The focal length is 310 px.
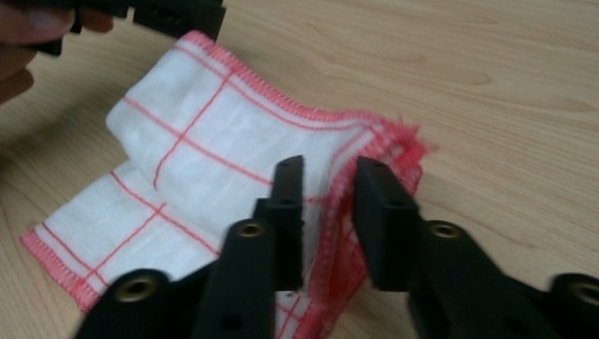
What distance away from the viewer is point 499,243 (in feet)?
0.419

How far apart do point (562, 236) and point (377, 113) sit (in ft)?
0.335

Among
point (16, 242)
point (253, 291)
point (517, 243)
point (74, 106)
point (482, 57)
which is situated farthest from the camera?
point (74, 106)

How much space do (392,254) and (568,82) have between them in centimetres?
18.2

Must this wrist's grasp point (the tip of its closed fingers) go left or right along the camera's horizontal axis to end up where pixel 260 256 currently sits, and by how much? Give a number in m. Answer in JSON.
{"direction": "left", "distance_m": 0.017}

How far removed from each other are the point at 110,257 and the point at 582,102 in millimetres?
245

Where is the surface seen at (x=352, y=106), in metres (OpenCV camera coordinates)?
(0.032, -0.038, 0.185)

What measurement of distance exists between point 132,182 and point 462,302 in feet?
0.478

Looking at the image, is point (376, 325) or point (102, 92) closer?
point (376, 325)

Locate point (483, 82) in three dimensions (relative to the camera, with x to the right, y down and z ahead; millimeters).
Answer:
(111, -52, 184)

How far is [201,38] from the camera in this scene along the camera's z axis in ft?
0.461

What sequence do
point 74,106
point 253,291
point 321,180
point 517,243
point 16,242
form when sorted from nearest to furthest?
point 253,291 < point 321,180 < point 517,243 < point 16,242 < point 74,106

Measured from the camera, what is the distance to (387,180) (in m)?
0.081

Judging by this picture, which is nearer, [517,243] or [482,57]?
[517,243]

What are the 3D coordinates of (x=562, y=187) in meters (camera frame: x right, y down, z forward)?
(0.120, 0.008, 0.139)

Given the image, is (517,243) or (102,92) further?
(102,92)

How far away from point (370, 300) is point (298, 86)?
0.137m

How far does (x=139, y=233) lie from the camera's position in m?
0.127

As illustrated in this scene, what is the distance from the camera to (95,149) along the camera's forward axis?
0.192m

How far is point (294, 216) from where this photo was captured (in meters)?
0.073

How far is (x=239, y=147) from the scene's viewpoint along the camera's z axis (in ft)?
0.406

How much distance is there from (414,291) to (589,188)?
125 millimetres

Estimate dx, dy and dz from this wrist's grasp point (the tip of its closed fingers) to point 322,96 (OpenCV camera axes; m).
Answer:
(0.006, -0.052, 0.081)

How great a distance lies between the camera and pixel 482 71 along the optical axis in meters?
0.189

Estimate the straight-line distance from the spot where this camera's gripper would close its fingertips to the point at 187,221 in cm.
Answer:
5.6

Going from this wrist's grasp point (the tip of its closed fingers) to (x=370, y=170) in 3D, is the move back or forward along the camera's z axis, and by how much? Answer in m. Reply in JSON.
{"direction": "back", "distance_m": 0.026}

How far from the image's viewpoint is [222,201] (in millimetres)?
112
